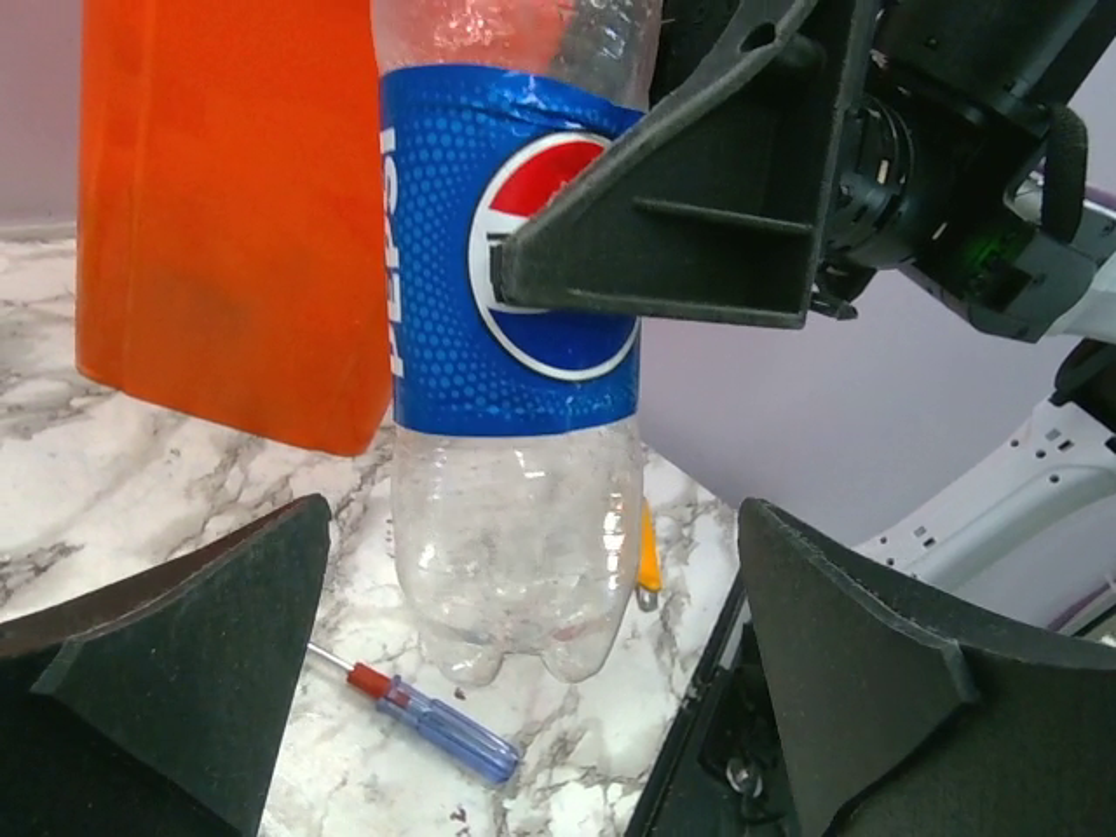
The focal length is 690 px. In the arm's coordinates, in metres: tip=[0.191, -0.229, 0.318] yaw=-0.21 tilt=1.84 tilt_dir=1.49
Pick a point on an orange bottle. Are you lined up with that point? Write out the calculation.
Orange bottle: pixel (234, 309)
Where the gripper would land, going straight down: (506, 557)
Gap right in the picture ≈ -0.163 m
Gap up in the picture ≈ 0.338 m
Picture right, in the arm's axes = (cos(yaw), sin(yaw)) = (cos(-0.21), sin(-0.21)) = (0.978, -0.208)
Picture up, in the arm's axes = (-sin(yaw), cos(yaw)) = (0.208, 0.978)
Move = gap right × picture right + gap up × picture up = -0.163 × (0.978, -0.208) + 0.338 × (0.208, 0.978) = (-0.089, 0.364) m
Goal = tip + move = (0.191, -0.229) + (-0.089, 0.364) = (0.102, 0.135) m
Distance to move = √((-0.089)² + 0.364²) = 0.375 m
Lined up (within 0.02 m)? 0.375 ≥ 0.02, so no
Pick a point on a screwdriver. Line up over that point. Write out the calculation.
Screwdriver: pixel (478, 748)
Where the gripper would land, going straight down: (506, 557)
Gap right in the picture ≈ 0.089 m, ignoring height (the point only appears left of the landing spot because of the viewpoint)
Gap up in the picture ≈ 0.131 m, ignoring height (the point only appears below the landing spot because of the viewpoint)
Picture right, in the arm's axes = (cos(yaw), sin(yaw)) = (cos(-0.21), sin(-0.21)) = (0.978, -0.208)
Picture up, in the arm's axes = (-sin(yaw), cos(yaw)) = (0.208, 0.978)
Move = gap right × picture right + gap up × picture up = 0.089 × (0.978, -0.208) + 0.131 × (0.208, 0.978) = (0.114, 0.110) m
Goal = tip + move = (0.191, -0.229) + (0.114, 0.110) = (0.305, -0.119) m
Distance to move = √(0.114² + 0.110²) = 0.158 m
Lined up to begin with (within 0.02 m)? 0.158 ≥ 0.02, so no
